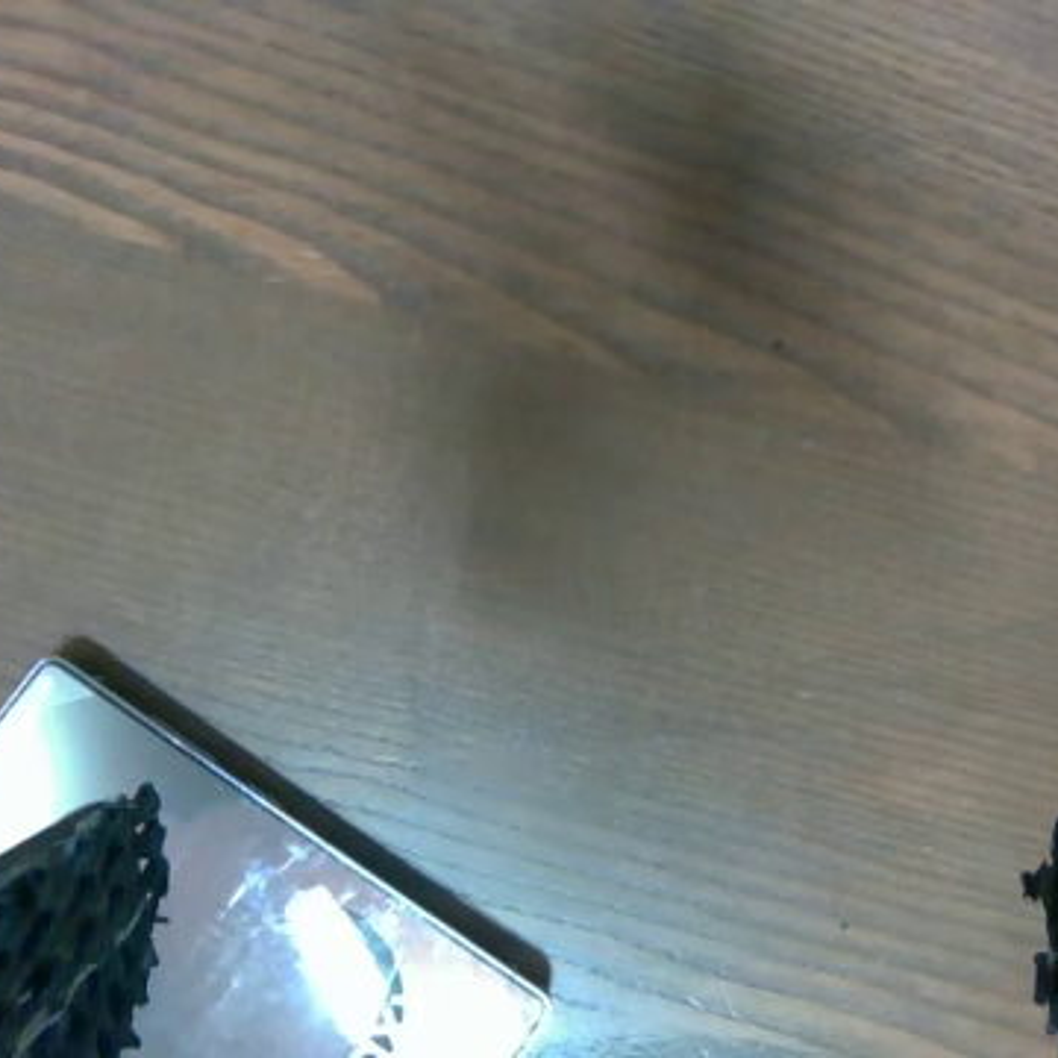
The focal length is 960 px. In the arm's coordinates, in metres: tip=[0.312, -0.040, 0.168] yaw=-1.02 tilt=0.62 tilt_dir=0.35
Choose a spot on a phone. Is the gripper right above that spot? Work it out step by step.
Phone: at (204, 880)
Where the gripper would land: (530, 741)
Offset right in the image ≈ -0.084 m
Offset up in the image ≈ -0.035 m
Image right, in the arm's axes = (cos(yaw), sin(yaw)) = (cos(-1.02), sin(-1.02)) = (0.523, -0.852)
Image up, in the arm's axes = (-sin(yaw), cos(yaw)) = (0.852, 0.523)
Move = offset right × image right + offset up × image up = -0.084 × (0.523, -0.852) + (-0.035) × (0.852, 0.523) = (-0.074, 0.053) m
New position = tip + move = (0.312, -0.040) + (-0.074, 0.053) = (0.238, 0.013) m
Distance to move = √((-0.074)² + 0.053²) = 0.091 m
Lined up (within 0.02 m)? 0.091 ≥ 0.02, so no
